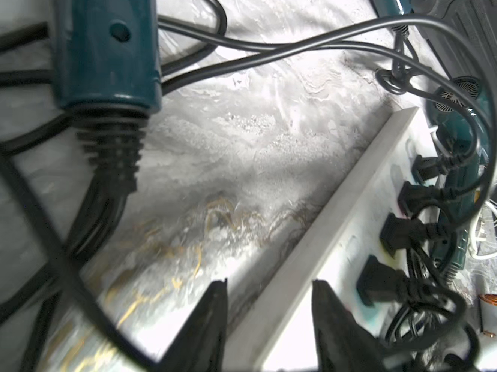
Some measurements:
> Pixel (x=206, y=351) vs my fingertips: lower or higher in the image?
lower
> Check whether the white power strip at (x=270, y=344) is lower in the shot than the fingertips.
yes
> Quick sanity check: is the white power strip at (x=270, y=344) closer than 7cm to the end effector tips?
yes
